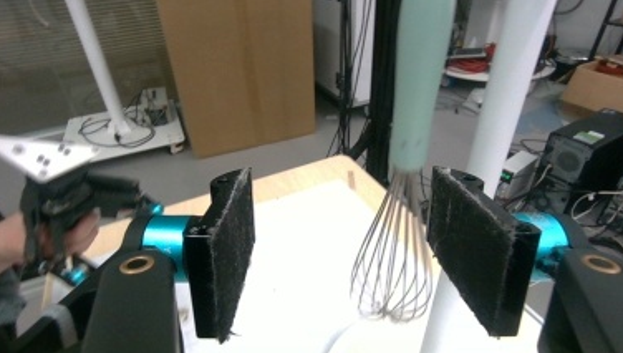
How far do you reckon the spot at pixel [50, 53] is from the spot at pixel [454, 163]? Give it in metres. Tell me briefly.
They're about 2.41 metres apart.
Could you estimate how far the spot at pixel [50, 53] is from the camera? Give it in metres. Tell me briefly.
Roughly 2.12 metres.
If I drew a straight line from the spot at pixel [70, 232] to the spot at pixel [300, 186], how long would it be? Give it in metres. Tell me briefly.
About 0.41 metres.
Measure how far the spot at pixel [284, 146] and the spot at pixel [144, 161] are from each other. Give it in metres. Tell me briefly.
0.78 metres or so.
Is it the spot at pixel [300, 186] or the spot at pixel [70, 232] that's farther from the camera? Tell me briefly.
The spot at pixel [300, 186] is further away.
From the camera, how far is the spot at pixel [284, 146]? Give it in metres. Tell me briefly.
2.07 metres.
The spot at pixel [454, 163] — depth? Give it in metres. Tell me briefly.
The depth is 1.90 metres.
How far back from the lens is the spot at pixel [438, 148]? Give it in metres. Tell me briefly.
Close to 2.03 metres.
